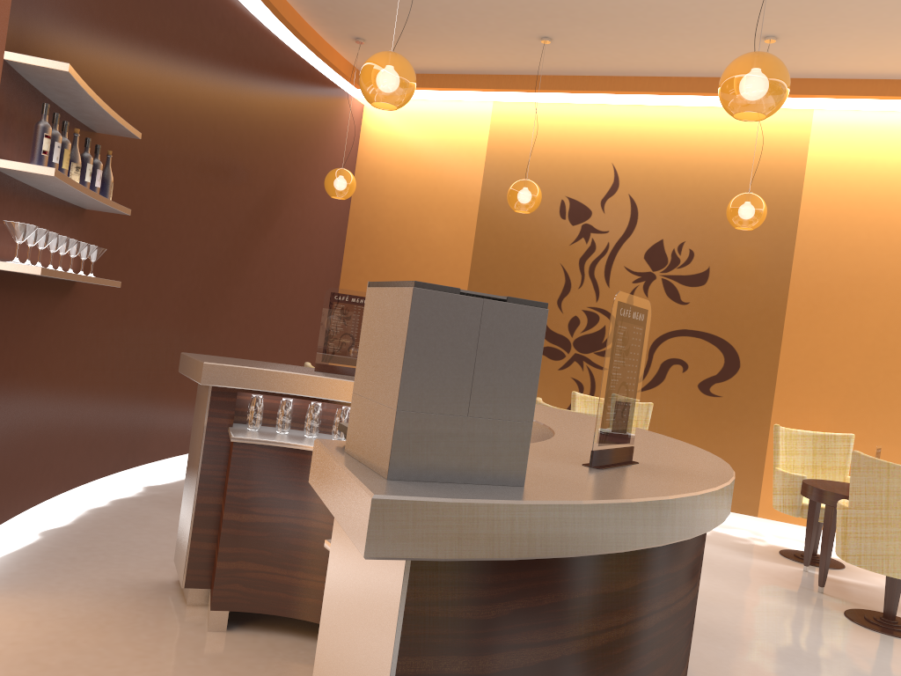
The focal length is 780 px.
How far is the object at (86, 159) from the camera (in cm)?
409.0
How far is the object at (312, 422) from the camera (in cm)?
349.9
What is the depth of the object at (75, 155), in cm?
393.1
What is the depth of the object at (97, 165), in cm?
424.7
